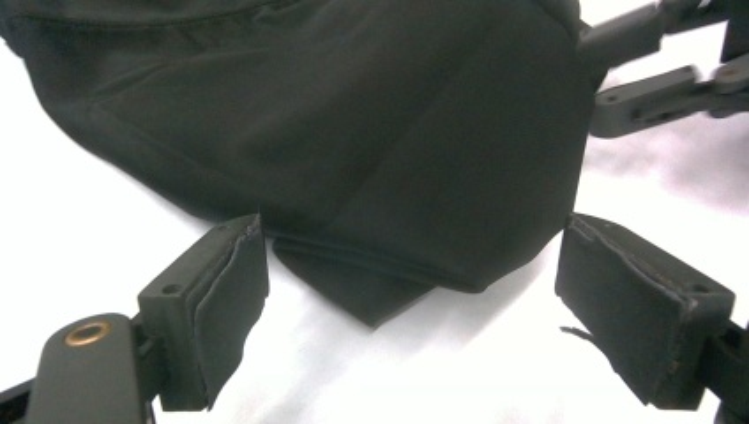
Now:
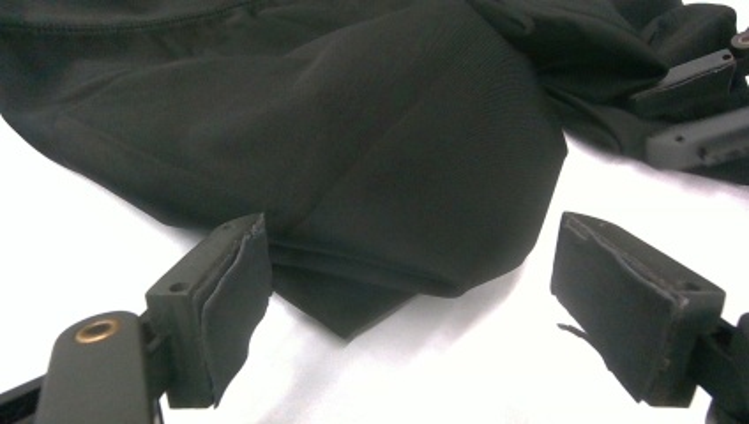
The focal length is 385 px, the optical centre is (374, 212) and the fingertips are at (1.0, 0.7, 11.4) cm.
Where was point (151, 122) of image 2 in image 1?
[183, 115]
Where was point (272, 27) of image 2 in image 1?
[296, 22]
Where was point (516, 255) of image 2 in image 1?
[531, 250]
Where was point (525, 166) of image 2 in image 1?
[545, 165]
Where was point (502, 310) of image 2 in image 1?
[520, 303]
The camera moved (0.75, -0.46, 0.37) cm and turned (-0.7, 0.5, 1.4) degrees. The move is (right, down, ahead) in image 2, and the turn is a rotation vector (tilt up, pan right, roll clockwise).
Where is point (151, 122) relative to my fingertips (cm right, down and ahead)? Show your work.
Match in image 1: (183, 115)
Lens distortion: small
With the camera's turn undone = (183, 115) rotated by (0.7, -0.5, -1.4) degrees = (176, 114)
Shift in x = 176 − 151 = 25 px
Pixels from centre = 176 − 374 = -198 px
Depth = (focal length × move right − pixels from centre × move ahead) / shift = (385 × 0.75 − (-198) × 0.37) / 25 = (288.75 − (-73.26)) / 25 = 362.01 / 25 = 14.5 cm
Right of the camera = (x − centre x) × depth / focal length = (151 − 374) × 14.5 / 385 = -8.4 cm
Down from the camera = (y − centre y) × depth / focal length = (122 − 212) × 14.5 / 385 = -3.4 cm
From the fingertips = (right, down, depth) − fingertips = (-8.4, -3.4, 14.5) − (1.0, 0.7, 11.4) = (-9.4, -4.1, 3.1) cm
Is that point where the fingertips would close? no
